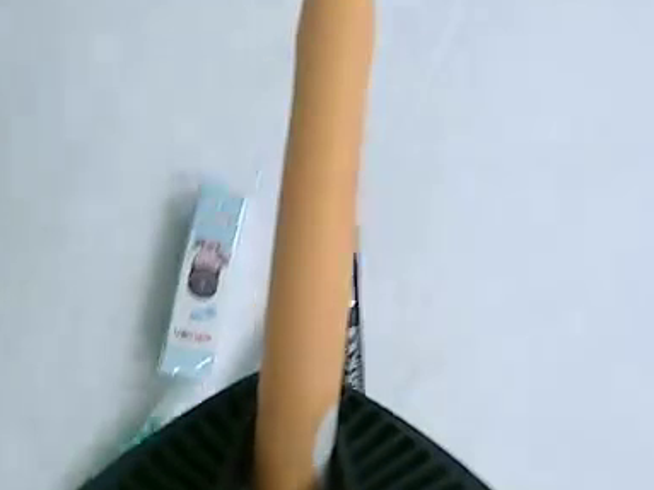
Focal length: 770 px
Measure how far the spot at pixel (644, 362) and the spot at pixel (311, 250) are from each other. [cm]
23.1 cm
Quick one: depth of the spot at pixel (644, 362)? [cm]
29.6 cm
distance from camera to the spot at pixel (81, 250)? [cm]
23.8 cm
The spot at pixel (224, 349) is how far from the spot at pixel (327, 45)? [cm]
15.4 cm
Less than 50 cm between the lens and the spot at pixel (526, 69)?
Yes
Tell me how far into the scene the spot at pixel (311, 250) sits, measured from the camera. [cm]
10.6 cm
